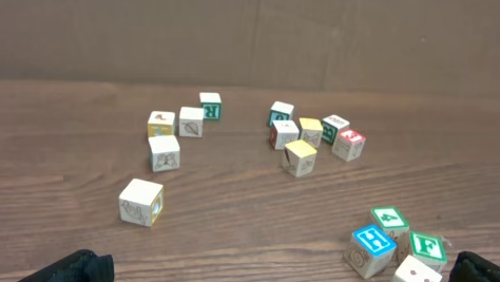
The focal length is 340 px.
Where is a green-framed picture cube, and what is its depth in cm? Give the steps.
Pixel: (210, 99)
Edge pixels: (210, 93), (212, 119)
Span in pixels = √((212 − 210)² + (119 − 93)²) = 26 px
True span ≈ 3.9 cm
Distance = focal length × true span ÷ span in pixels = 340 × 3.9 ÷ 26 = 51.0 cm
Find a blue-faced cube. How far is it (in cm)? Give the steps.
Pixel: (369, 249)
Edge pixels: (352, 267), (385, 233)
Span in pixels = √((385 − 352)² + (267 − 233)²) = 47 px
True span ≈ 4.3 cm
Distance = focal length × true span ÷ span in pixels = 340 × 4.3 ÷ 47 = 31.1 cm
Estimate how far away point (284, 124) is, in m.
0.47
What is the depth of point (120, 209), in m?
0.32
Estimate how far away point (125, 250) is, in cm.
29.5
